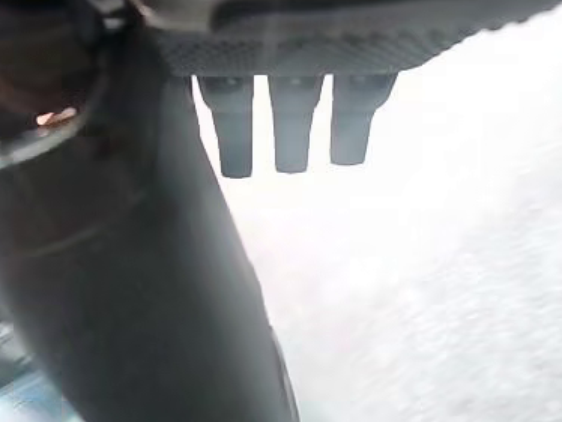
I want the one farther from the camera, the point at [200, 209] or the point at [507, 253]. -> point at [507, 253]
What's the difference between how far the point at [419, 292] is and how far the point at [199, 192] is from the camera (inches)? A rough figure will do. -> 21
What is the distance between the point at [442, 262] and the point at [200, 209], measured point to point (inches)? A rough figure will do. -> 23
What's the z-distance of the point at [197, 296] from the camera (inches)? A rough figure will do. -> 3
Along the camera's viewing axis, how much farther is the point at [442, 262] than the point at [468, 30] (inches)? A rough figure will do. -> 21
